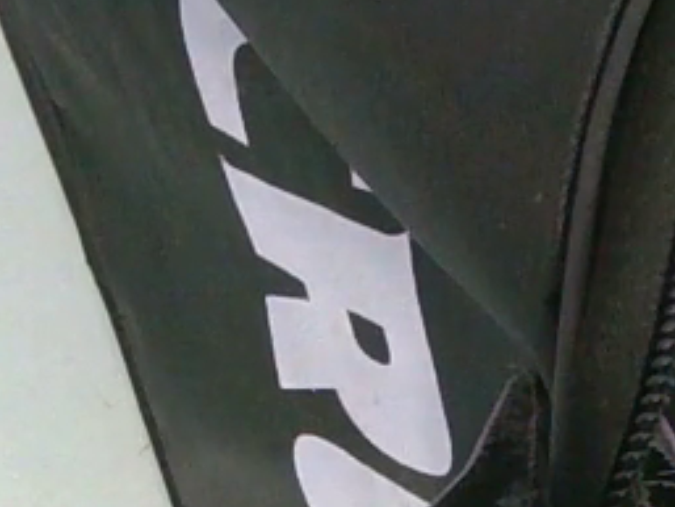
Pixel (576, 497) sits 10.1 centimetres from the camera.
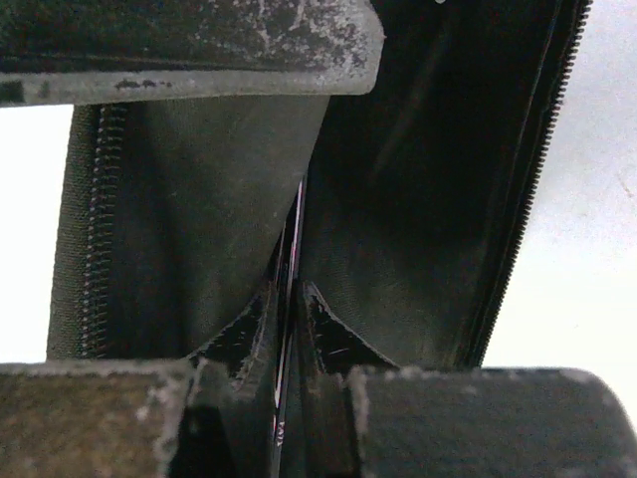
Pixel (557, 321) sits 23.1 centimetres from the camera.
